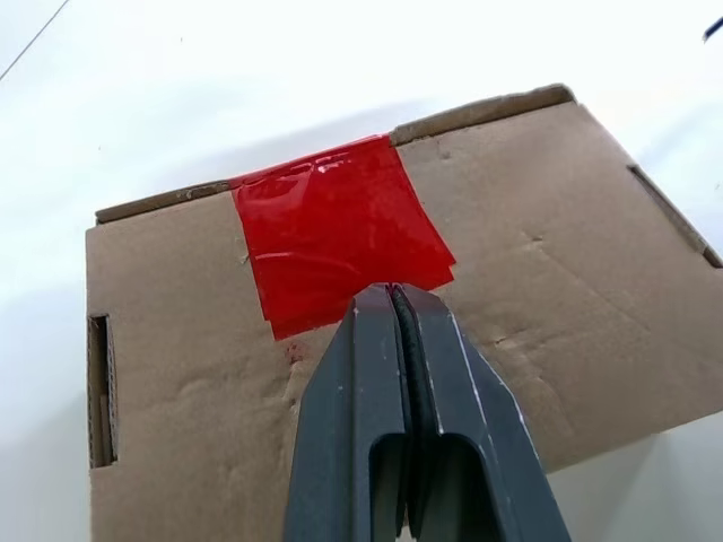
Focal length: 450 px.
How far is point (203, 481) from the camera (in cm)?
8.7
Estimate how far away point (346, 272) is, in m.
0.11
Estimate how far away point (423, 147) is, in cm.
13.2
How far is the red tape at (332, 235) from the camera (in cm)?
11.8
